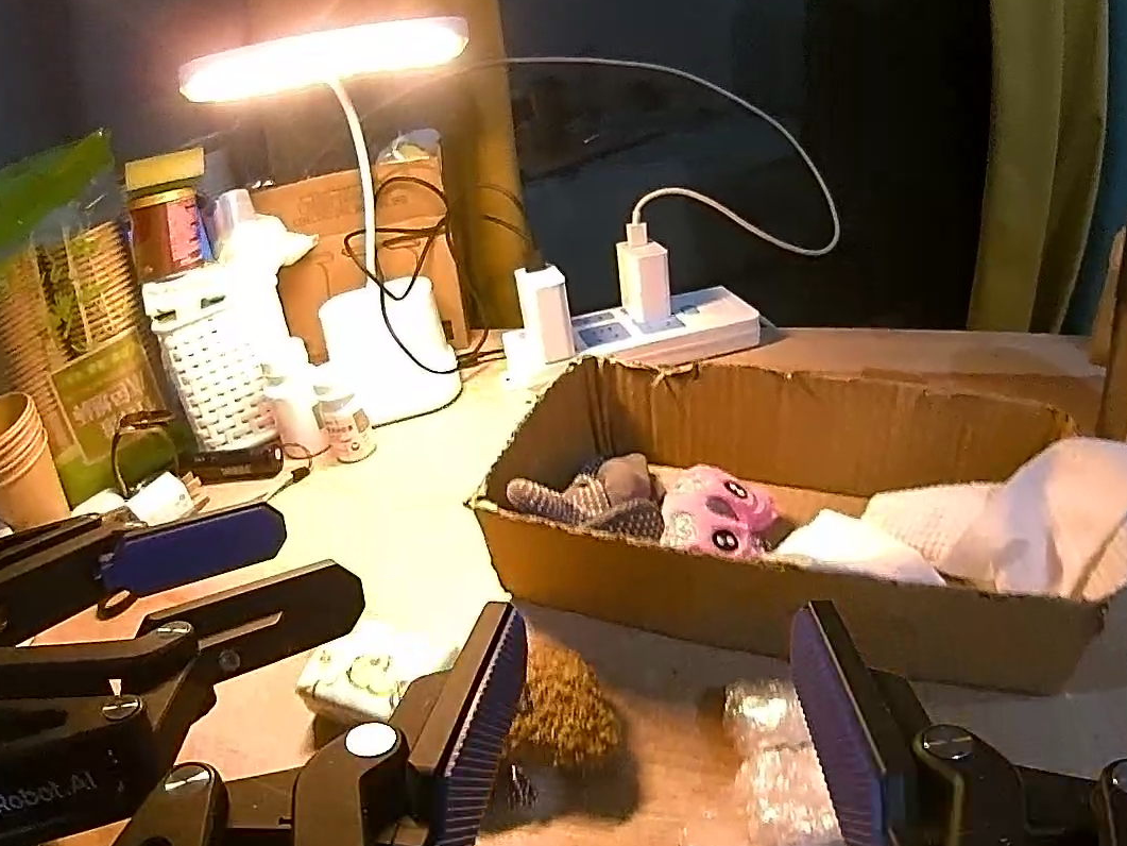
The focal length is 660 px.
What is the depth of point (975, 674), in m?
0.227
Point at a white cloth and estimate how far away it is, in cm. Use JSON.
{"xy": [1094, 512], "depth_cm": 21.4}
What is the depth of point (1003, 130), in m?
0.723
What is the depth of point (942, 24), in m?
0.766
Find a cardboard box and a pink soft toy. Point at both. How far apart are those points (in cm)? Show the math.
Cardboard box: pixel (829, 441), depth ≈ 32.9 cm
Pink soft toy: pixel (711, 512), depth ≈ 29.4 cm
Offset in the image plane ≈ 7.2 cm
Depth offset = 32.9 - 29.4 = 3.5 cm
Straight-line distance = √(offset in the image plane² + depth offset²) = √(7.2² + 3.5²) = 8.0 cm
